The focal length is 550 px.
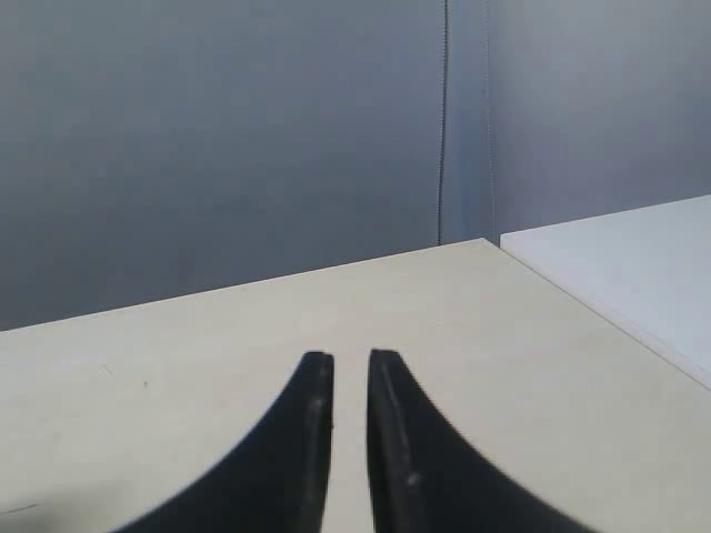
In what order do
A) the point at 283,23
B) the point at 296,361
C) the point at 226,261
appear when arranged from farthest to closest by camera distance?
the point at 226,261 > the point at 283,23 > the point at 296,361

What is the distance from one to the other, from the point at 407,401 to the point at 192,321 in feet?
1.832

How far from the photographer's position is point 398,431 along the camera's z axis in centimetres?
8.4

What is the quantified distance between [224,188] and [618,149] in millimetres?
624

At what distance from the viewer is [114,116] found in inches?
31.08

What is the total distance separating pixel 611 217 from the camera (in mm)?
770

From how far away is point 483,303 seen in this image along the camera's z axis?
597 millimetres

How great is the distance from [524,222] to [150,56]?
2.185 ft

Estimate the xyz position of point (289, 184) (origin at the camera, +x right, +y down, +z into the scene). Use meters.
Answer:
(-0.105, -0.093, 0.893)

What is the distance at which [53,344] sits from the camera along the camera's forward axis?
23.33 inches

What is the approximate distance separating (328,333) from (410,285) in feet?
0.433

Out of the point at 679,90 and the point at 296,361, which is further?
the point at 679,90

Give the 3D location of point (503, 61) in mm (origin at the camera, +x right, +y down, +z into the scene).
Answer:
(244, -294, 896)

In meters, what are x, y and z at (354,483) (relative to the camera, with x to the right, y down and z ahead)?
(0.001, 0.168, 0.384)

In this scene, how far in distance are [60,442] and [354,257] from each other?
594 mm

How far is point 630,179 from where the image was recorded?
88.7cm

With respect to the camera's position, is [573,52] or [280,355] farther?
[573,52]

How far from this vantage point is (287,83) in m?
0.836

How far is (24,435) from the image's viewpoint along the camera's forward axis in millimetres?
459

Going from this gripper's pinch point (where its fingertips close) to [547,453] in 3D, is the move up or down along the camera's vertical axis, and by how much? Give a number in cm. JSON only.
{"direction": "down", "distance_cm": 11.9}

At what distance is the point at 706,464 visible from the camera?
0.372 m

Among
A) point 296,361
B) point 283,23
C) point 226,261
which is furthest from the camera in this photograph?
point 226,261

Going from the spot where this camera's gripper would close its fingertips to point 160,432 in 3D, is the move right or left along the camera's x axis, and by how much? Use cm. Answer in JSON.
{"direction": "left", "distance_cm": 15.7}

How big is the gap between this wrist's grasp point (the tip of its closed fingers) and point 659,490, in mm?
334

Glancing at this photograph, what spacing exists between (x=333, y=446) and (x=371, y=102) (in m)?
0.600

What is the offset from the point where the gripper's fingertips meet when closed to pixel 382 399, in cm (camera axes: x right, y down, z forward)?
(0.5, -0.5, -2.6)
